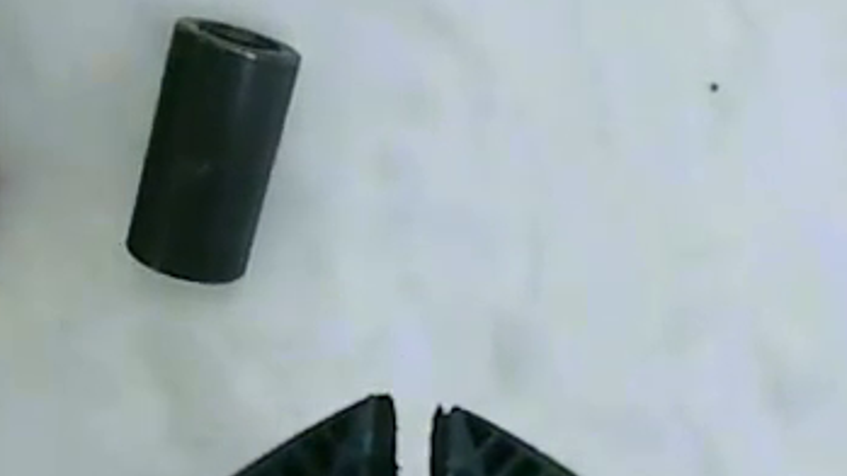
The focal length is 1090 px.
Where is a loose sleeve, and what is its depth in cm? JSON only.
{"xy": [209, 151], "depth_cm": 14.7}
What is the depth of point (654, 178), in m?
0.162
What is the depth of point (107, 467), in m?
0.184
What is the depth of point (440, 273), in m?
0.169
